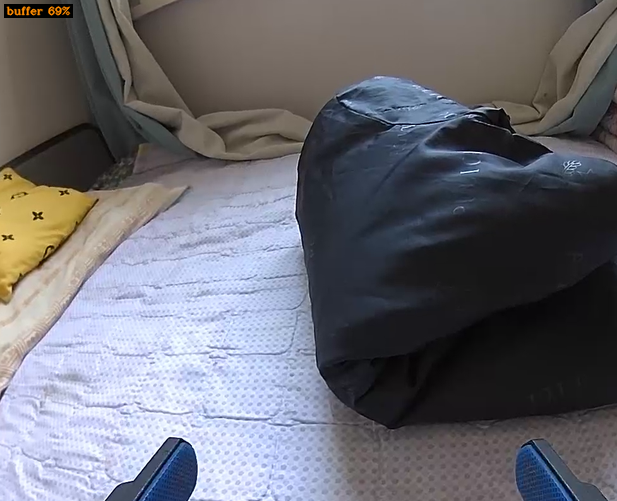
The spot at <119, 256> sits 24.7 inches from the camera.
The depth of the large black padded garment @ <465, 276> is 7.5 inches.
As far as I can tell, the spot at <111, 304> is 19.6 inches from the camera.
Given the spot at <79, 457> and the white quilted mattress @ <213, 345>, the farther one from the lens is the white quilted mattress @ <213, 345>.
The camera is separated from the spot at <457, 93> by 37.7 inches.
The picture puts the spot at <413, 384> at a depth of 8.1 inches.
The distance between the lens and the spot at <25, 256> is 22.3 inches.
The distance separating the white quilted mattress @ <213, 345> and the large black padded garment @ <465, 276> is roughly 10.1 inches.
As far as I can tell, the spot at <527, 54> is 33.6 inches from the camera.
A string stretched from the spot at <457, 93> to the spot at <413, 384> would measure 38.4 inches.
